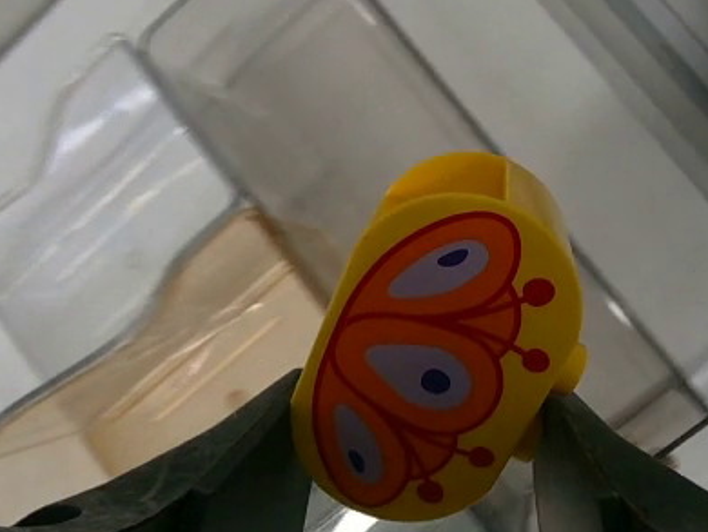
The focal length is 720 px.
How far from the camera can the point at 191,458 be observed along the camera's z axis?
9.8cm

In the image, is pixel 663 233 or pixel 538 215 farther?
pixel 663 233

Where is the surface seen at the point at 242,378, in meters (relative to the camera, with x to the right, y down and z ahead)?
(-0.049, 0.051, 0.325)

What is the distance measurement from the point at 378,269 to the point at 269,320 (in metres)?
0.213

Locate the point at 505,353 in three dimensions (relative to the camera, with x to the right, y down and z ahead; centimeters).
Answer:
(2.5, 1.4, 11.3)

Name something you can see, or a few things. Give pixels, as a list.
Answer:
- clear containers [216,102]

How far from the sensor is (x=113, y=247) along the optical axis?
346 millimetres

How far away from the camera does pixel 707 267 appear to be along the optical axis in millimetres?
266

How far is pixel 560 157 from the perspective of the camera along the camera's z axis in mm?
285

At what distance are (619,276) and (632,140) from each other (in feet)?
0.180

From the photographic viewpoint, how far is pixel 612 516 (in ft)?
0.237

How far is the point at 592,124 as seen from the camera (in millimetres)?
281

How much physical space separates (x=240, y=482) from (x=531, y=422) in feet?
0.168

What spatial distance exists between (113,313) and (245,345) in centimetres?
6.8

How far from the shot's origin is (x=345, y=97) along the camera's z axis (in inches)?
12.32

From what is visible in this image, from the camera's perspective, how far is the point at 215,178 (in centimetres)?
33.1

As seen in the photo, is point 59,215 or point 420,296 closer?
point 420,296

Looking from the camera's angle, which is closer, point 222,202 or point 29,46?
point 222,202
